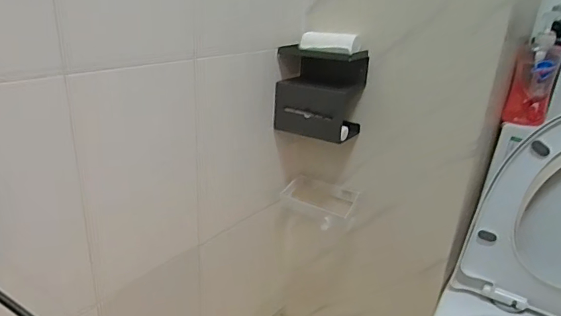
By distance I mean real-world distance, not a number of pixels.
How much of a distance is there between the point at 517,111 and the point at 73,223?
975mm

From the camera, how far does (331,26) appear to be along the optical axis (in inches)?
40.66

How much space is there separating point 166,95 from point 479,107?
62.3cm

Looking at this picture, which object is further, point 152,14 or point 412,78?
point 412,78

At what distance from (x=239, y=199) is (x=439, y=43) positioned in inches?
22.47

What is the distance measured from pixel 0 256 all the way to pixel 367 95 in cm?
80.4

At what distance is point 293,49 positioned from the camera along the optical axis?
1051 millimetres

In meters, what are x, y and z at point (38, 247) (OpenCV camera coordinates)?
(-0.359, 0.132, 0.613)

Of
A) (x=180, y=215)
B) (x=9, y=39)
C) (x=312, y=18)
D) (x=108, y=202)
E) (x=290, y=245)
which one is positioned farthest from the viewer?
(x=290, y=245)

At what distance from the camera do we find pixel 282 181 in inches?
44.54

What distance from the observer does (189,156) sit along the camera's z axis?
0.85 metres

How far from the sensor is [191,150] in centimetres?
85.1

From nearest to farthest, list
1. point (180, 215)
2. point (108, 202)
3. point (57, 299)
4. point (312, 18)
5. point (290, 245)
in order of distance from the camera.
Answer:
point (57, 299)
point (108, 202)
point (180, 215)
point (312, 18)
point (290, 245)

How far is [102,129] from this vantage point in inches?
26.91

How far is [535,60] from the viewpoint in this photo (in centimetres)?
100.5

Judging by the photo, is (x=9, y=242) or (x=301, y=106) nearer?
(x=9, y=242)

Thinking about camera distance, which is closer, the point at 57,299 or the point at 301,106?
the point at 57,299

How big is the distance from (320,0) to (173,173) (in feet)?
1.74

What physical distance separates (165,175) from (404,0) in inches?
23.75

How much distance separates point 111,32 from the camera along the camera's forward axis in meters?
0.65

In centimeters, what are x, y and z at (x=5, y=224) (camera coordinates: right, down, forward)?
(-38.1, 9.1, 57.3)

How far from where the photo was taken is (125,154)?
73.5 cm

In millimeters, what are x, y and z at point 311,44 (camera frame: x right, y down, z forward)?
(70, -264, 1027)
